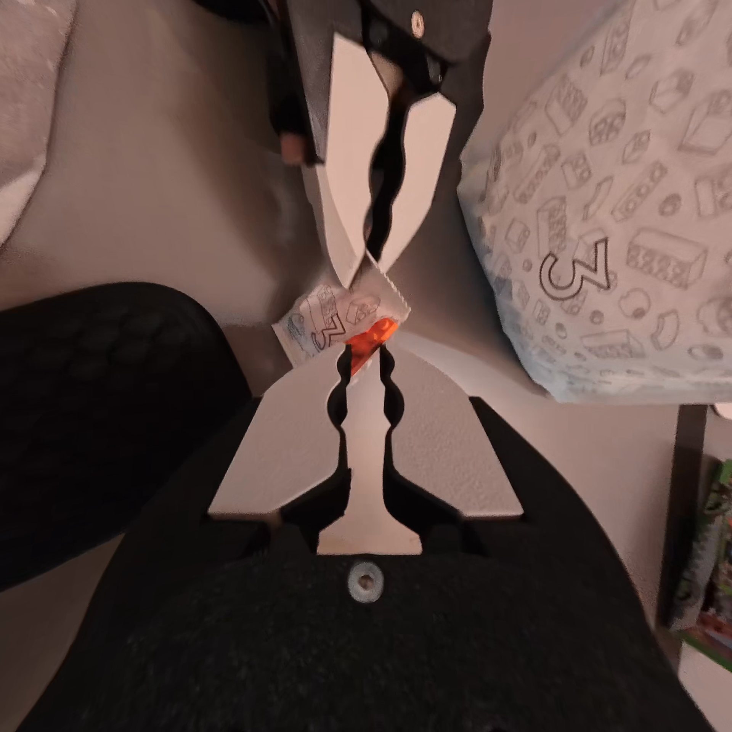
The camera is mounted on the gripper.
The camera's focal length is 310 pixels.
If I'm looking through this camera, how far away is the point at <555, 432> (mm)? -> 275 mm
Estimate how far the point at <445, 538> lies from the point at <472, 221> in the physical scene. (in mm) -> 230 mm
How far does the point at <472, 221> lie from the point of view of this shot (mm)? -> 229 mm
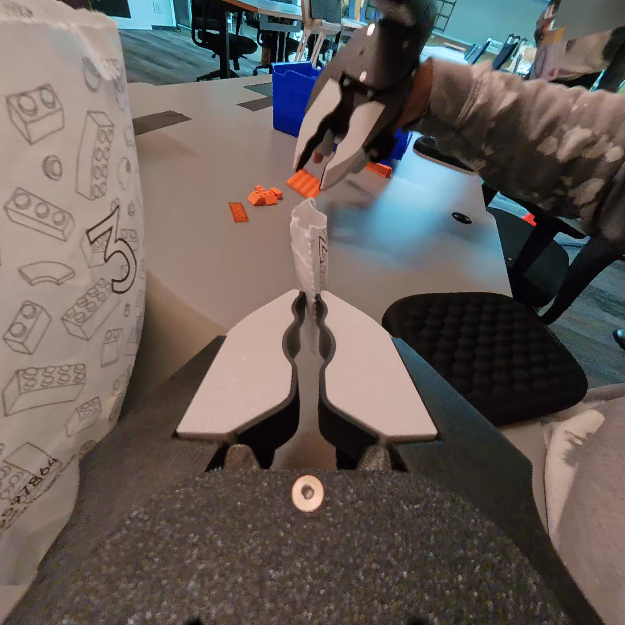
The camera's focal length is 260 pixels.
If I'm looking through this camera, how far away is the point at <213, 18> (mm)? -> 2493 mm
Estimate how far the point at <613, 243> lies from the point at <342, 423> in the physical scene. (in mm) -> 437 mm
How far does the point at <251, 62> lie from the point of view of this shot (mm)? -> 4102 mm
